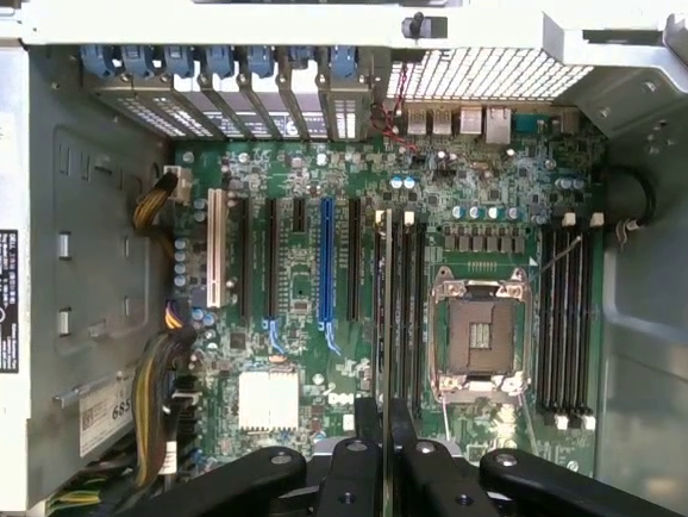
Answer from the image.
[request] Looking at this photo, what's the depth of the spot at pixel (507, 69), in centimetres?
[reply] approx. 25.7 centimetres
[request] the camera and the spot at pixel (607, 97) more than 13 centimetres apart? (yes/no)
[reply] yes
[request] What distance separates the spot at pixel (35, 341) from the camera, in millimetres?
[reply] approx. 212 millimetres
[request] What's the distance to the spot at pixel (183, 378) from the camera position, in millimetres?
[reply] approx. 350 millimetres
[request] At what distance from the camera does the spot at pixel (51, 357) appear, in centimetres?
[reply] approx. 22.3 centimetres
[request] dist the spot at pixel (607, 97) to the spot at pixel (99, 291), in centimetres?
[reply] approx. 30.9 centimetres
